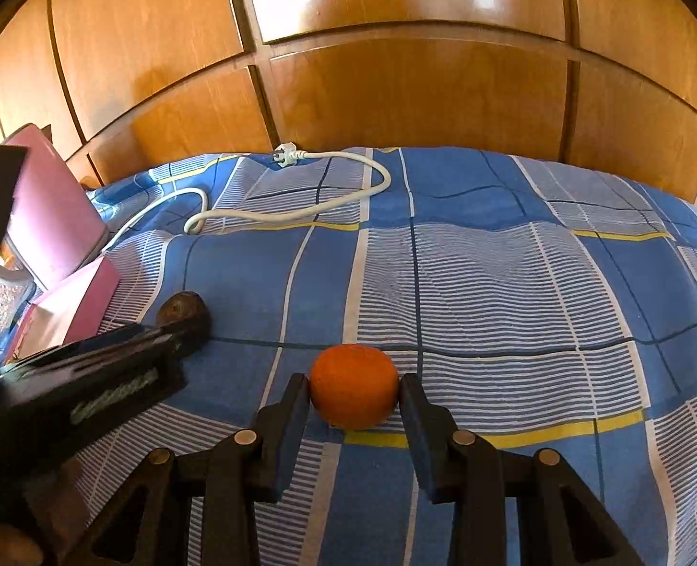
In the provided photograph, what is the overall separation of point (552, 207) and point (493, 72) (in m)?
0.179

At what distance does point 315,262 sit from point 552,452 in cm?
16.6

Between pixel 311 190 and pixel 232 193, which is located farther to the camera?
pixel 232 193

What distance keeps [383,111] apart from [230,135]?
0.657 feet

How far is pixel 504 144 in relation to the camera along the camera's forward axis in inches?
11.97

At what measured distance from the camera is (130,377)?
6.8cm

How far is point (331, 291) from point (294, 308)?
0.94 inches

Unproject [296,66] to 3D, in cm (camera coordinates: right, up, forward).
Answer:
(-6.1, 25.4, 27.3)

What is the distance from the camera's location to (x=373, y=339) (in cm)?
14.8

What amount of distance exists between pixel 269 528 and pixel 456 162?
0.325 metres

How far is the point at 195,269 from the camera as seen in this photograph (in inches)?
7.92

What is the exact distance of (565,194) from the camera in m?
0.224

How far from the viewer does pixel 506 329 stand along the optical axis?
14.1 cm

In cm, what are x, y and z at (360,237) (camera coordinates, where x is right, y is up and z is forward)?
(0.9, 3.3, 20.9)

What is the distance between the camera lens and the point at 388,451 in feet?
0.358

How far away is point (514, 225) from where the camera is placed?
0.192 m

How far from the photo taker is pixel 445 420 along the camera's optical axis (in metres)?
0.083

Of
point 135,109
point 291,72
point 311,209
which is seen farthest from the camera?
point 135,109

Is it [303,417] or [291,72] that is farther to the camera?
[291,72]

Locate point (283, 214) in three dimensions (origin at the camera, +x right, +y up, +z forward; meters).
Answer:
(-0.049, 0.052, 0.215)

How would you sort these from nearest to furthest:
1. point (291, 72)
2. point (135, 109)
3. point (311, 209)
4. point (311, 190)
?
1. point (311, 209)
2. point (311, 190)
3. point (291, 72)
4. point (135, 109)

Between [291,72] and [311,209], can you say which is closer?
[311,209]

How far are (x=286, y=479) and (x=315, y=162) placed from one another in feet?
0.965
